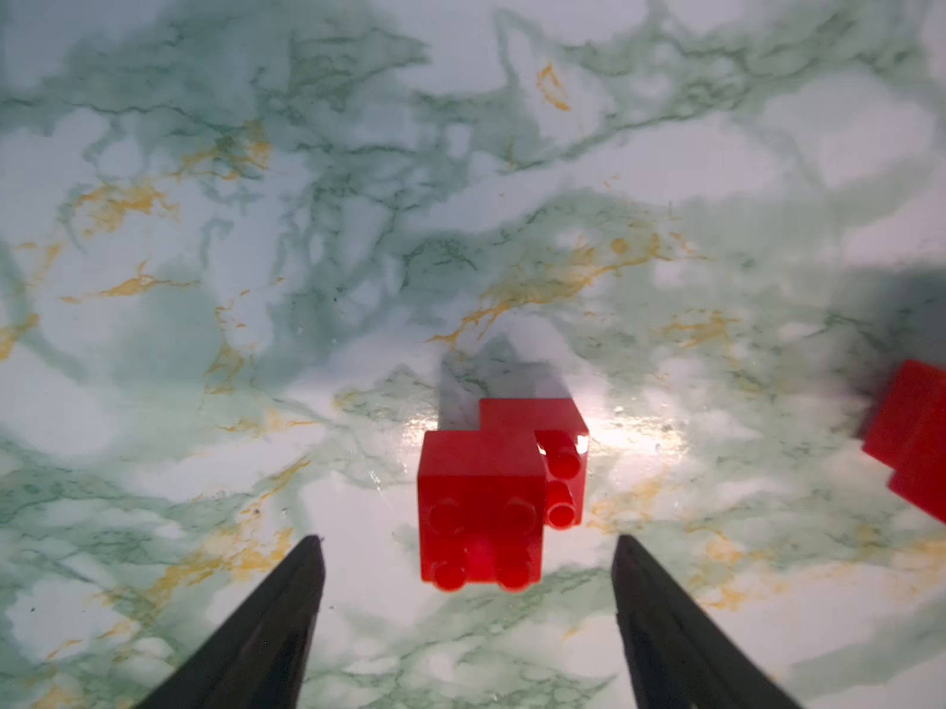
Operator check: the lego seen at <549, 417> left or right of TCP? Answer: Right
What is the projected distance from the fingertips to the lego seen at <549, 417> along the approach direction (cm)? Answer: 2.8 centimetres
